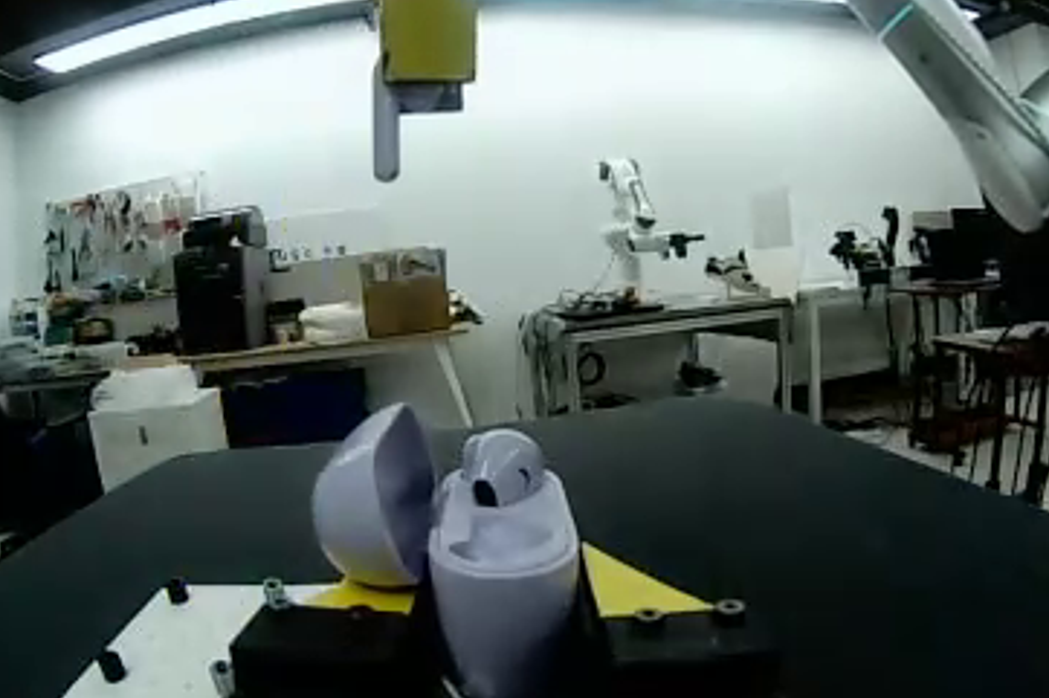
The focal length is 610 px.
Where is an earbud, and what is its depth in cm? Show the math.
Location: (502, 461)
Opposite edges: (465, 467), (543, 467)
Apparent size = 543 - 465 = 78 px
True size ≈ 1.4 cm
Distance from the camera = focal length * true size / apparent size = 610 * 1.4 / 78 = 10.9 cm
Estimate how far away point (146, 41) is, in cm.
262.2
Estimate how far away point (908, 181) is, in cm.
318.1
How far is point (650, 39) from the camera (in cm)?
311.1
